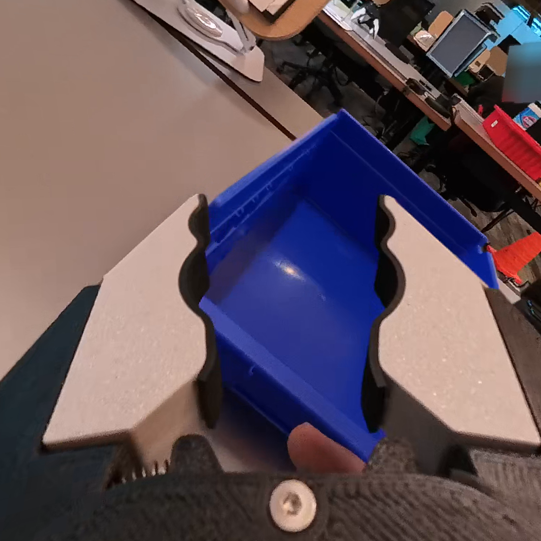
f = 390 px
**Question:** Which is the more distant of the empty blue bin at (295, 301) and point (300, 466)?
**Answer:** Between the empty blue bin at (295, 301) and point (300, 466), the object deeper in the scene is the empty blue bin at (295, 301).

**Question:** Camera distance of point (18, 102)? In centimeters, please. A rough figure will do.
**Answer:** Seen from the camera, point (18, 102) lies at a depth of 29 centimeters.

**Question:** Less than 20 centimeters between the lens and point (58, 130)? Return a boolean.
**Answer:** false

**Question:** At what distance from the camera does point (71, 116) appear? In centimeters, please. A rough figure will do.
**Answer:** From the lens, point (71, 116) is about 31 centimeters away.

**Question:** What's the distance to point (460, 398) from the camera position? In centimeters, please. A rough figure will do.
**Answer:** Point (460, 398) is at a depth of 7 centimeters.

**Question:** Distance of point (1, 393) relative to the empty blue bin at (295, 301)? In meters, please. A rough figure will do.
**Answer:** From the empty blue bin at (295, 301) to point (1, 393) it is 0.27 meters.

